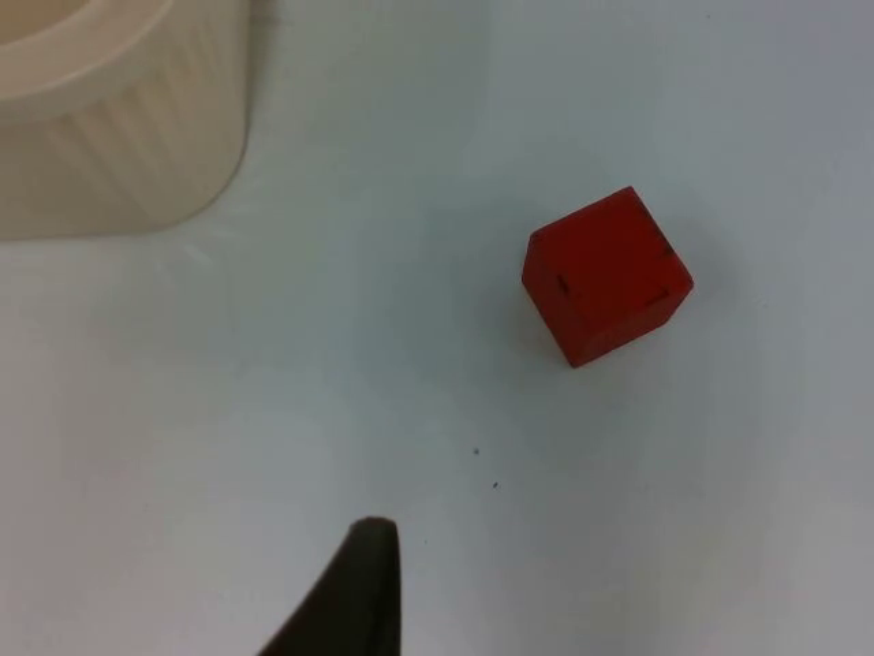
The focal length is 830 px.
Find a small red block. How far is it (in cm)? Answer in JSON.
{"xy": [607, 275], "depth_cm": 33.7}
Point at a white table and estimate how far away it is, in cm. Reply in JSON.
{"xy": [409, 410], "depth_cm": 37.4}
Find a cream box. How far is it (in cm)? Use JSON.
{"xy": [116, 116], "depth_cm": 29.9}
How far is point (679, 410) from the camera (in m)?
0.374
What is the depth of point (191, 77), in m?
0.321
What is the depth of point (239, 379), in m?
0.380
